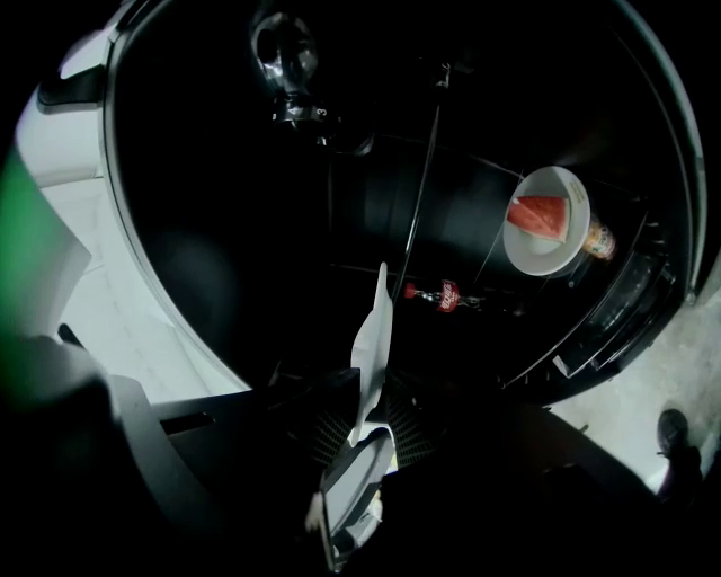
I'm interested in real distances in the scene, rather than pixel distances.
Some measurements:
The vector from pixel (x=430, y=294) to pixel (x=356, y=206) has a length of 206 millimeters.
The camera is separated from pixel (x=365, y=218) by 298 millimeters.
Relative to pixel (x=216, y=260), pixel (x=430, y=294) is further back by 187 millimeters.
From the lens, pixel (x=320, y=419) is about 68 millimeters away.
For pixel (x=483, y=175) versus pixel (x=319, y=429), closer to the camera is pixel (x=319, y=429).
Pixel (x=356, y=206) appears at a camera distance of 289 millimeters.
